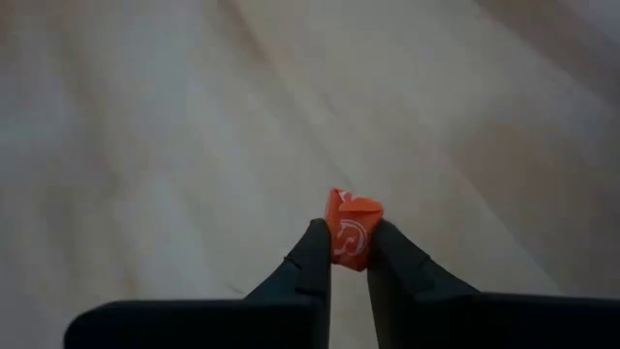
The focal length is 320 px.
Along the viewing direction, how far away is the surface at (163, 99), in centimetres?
Roughly 20.9 centimetres from the viewpoint.
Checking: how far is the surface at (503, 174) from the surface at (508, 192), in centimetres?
It comes to 0.9 centimetres.
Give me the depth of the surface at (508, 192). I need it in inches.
That's 5.4 inches.
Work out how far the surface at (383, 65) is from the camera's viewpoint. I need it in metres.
About 0.171 metres.
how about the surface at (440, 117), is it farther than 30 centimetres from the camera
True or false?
false
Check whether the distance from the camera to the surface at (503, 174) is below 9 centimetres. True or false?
false
